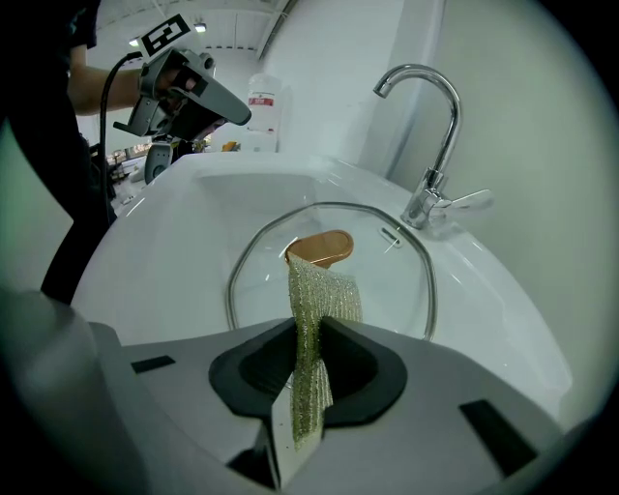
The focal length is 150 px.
Q: Which one is farther, camera-wise: the green-gold scouring cloth near column 324, row 296 or the copper-coloured knob near column 322, row 248?
A: the copper-coloured knob
B: the green-gold scouring cloth
A: A: the copper-coloured knob
Q: What's the camera-distance offset of the spot at column 250, row 162 beyond the spot at column 415, row 283?
A: 0.09 metres
B: 0.19 metres
A: B: 0.19 metres
Q: What depth does the camera see the spot at column 429, row 315 at?
A: 0.14 metres
B: 0.28 metres
A: A: 0.14 metres
Q: What's the distance to the spot at column 247, row 229 from the camera position?
A: 0.34 metres
B: 0.15 metres
C: 0.07 metres
D: 0.03 metres
A: A: 0.34 metres
Q: Of the spot at column 245, row 142 and the spot at column 302, row 300, which lies nearer to the camera?
A: the spot at column 302, row 300
B: the spot at column 245, row 142
A: A: the spot at column 302, row 300
Q: Roughly how far is the copper-coloured knob near column 322, row 248 from the green-gold scouring cloth near column 324, row 296 in the actual scene?
A: 0.06 metres
B: 0.09 metres
C: 0.14 metres
D: 0.03 metres
A: A: 0.06 metres
Q: How far from the camera would you say the spot at column 342, row 117 is?
A: 0.89 metres
B: 0.19 metres
C: 0.41 metres
D: 1.91 metres
A: C: 0.41 metres
